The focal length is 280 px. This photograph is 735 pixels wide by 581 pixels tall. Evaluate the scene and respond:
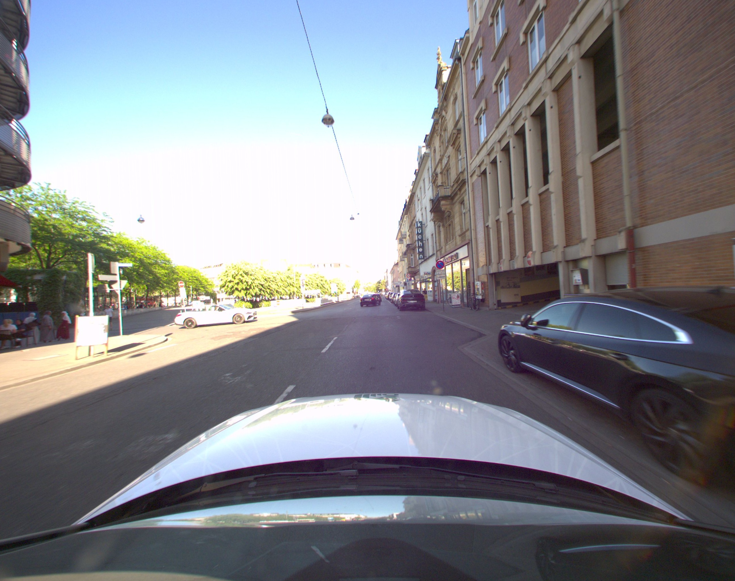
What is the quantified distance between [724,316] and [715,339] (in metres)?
0.30

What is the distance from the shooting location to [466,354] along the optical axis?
6703 mm

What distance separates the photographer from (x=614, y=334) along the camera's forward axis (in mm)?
2808

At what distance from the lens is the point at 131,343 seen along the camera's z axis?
11889mm

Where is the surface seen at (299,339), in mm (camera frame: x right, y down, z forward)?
(-2546, 1736, 9590)

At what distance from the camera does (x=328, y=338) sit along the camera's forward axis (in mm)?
9328

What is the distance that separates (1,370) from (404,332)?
37.4 feet

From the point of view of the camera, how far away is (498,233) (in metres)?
14.7

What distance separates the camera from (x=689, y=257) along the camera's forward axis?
562 cm

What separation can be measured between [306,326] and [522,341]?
1107cm

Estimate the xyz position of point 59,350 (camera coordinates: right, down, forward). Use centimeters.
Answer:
(-1193, 231, 1048)

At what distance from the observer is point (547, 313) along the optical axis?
4055 millimetres

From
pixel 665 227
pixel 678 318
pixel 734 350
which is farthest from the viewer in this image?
pixel 665 227

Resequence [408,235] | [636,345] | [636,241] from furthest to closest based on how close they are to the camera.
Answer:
1. [408,235]
2. [636,241]
3. [636,345]

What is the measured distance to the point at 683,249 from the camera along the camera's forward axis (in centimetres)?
573

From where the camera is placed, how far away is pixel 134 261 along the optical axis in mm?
43359

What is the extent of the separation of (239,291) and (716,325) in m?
41.3

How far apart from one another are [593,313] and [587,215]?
676 centimetres

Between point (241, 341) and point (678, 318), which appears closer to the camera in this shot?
point (678, 318)

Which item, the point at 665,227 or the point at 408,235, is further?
the point at 408,235

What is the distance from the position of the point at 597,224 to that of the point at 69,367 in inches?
599

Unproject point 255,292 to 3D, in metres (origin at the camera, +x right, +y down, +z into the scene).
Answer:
(-16.81, 0.49, 39.42)
